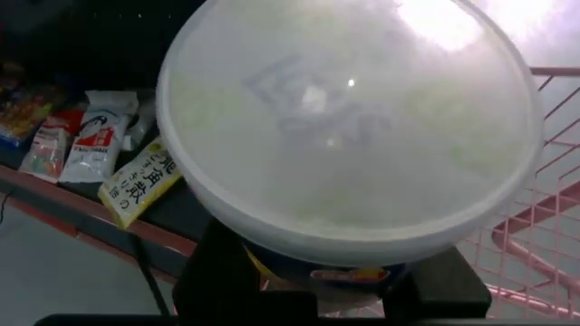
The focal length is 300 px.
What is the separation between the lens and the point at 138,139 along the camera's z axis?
0.63 m

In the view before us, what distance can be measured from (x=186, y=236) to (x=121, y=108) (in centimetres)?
34.0

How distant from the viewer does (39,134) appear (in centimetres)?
67.0

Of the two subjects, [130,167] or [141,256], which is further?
[141,256]

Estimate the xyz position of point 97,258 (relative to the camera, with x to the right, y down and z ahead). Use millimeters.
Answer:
(-676, 335, 1047)

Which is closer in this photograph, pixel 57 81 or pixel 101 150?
pixel 101 150

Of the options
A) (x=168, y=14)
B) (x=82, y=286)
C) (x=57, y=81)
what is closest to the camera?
(x=168, y=14)

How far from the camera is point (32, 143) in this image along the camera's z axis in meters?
0.71

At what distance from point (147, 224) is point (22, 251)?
1016 mm

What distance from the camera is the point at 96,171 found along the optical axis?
588mm

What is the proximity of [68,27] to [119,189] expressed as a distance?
0.42 m

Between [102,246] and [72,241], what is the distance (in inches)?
8.07

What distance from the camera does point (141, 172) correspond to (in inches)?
21.73

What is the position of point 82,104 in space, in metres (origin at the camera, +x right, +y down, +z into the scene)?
(-0.500, -0.144, 0.715)

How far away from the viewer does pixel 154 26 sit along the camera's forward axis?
55.4cm

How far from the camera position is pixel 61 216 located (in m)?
1.10

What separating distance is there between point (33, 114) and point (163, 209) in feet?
1.63

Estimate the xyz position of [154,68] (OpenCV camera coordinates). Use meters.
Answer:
(-0.297, -0.211, 0.655)

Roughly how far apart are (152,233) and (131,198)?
71mm

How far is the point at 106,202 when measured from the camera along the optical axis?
1.764ft

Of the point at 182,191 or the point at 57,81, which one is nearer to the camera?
the point at 182,191

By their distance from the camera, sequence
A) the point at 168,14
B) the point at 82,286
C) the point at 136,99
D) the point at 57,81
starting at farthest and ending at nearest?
1. the point at 82,286
2. the point at 57,81
3. the point at 136,99
4. the point at 168,14

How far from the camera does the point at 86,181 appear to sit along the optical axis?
1.941ft
